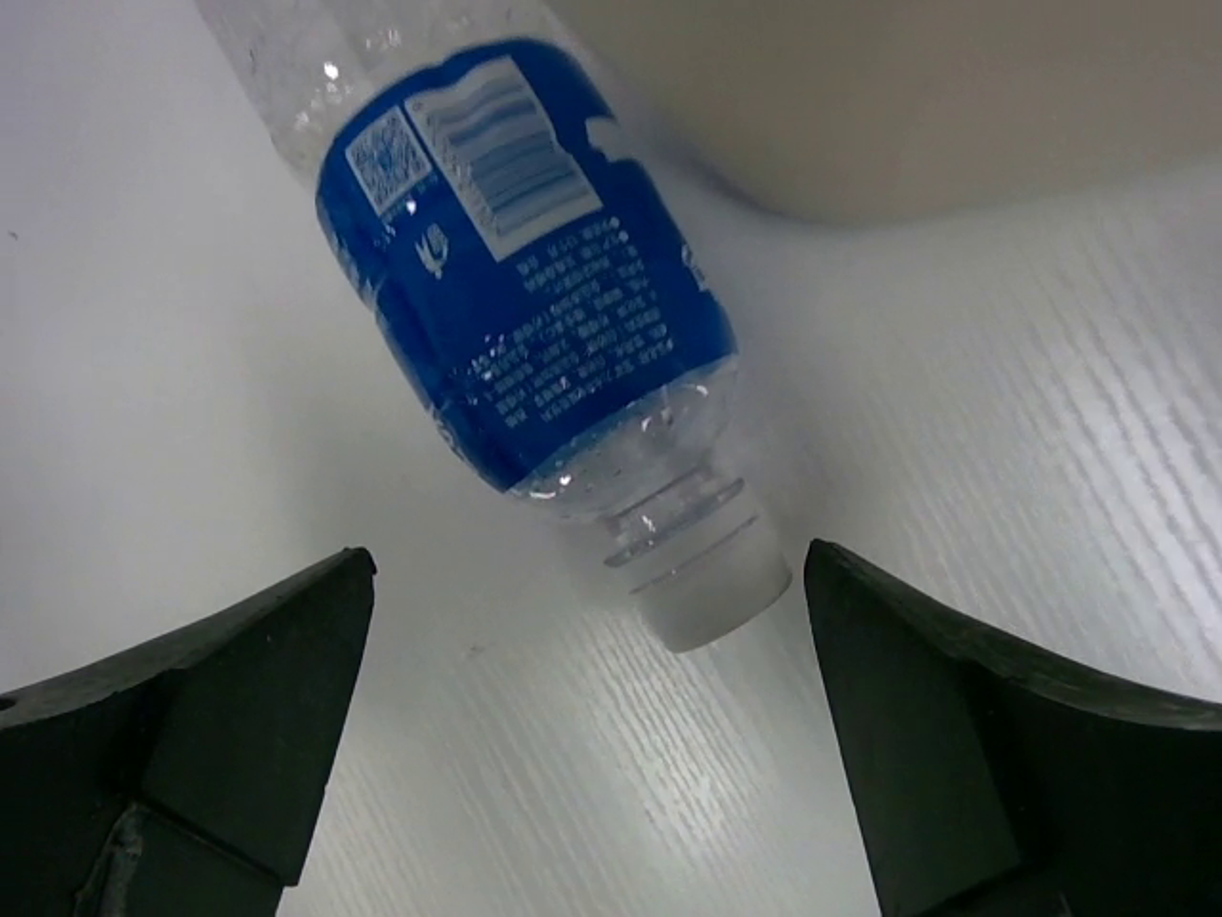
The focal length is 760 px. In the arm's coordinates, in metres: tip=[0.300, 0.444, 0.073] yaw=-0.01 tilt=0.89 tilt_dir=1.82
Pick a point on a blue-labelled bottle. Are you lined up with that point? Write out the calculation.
Blue-labelled bottle: at (516, 253)
Going straight down, the gripper lands at: (590, 560)
Offset right in the picture ≈ -0.005 m
Offset up in the picture ≈ 0.056 m
Picture right, in the arm's axes = (cos(yaw), sin(yaw)) = (cos(-0.01), sin(-0.01)) = (1.000, -0.010)
Picture up, in the arm's axes = (-sin(yaw), cos(yaw)) = (0.010, 1.000)
Move = offset right × picture right + offset up × picture up = -0.005 × (1.000, -0.010) + 0.056 × (0.010, 1.000) = (-0.004, 0.056) m
Goal = tip + move = (0.300, 0.444) + (-0.004, 0.056) = (0.296, 0.500) m
Distance to move = √((-0.004)² + 0.056²) = 0.056 m
Lined up (within 0.02 m)? 0.056 ≥ 0.02, so no
